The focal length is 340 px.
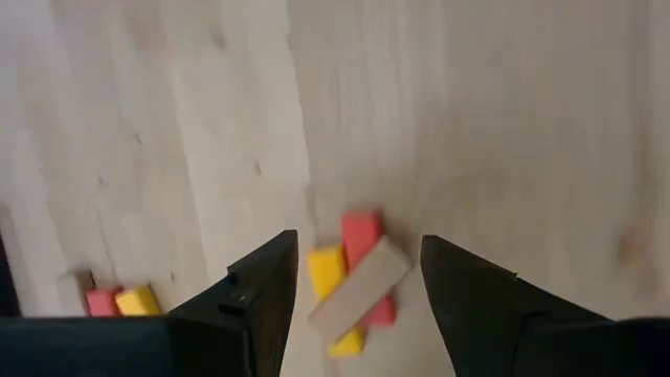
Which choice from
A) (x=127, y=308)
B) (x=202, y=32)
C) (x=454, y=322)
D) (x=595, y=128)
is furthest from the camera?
(x=127, y=308)

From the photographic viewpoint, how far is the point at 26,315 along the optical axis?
1.034ft

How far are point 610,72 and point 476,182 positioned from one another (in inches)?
3.66

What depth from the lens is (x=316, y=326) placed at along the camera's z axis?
0.229 m

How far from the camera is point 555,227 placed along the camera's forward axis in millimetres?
205

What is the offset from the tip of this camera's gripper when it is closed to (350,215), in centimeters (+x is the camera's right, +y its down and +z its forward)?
(-0.2, -0.4, 11.0)

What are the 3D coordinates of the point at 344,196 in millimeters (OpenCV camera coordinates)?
(5, 3, 231)

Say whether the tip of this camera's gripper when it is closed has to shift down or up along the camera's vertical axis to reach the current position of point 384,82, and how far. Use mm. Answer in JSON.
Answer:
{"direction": "up", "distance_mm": 89}

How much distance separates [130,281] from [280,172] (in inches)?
6.54

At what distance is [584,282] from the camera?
206 millimetres

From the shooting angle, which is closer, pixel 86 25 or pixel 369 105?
pixel 369 105

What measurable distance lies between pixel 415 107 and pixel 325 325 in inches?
6.08

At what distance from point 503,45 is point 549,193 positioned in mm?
92

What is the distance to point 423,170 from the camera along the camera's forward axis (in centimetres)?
21.8

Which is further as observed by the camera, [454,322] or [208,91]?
[208,91]

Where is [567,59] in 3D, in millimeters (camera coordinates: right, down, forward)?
(131, -76, 191)

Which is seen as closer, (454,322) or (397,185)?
(454,322)

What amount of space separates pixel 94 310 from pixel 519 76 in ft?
1.189

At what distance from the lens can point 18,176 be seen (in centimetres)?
29.3

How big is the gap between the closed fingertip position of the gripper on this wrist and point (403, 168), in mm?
120

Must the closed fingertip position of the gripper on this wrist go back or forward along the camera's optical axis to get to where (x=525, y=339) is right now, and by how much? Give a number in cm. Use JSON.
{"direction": "back", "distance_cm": 5.0}

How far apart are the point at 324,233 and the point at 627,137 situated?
0.624 feet

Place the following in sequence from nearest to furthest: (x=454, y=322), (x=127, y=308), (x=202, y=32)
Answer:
(x=454, y=322) < (x=202, y=32) < (x=127, y=308)

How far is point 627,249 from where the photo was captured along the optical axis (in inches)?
7.82

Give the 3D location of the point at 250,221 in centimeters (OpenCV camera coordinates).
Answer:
(-6.4, 2.2, 25.0)

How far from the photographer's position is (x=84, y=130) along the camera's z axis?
0.887 feet

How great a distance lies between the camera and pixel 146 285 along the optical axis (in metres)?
0.277
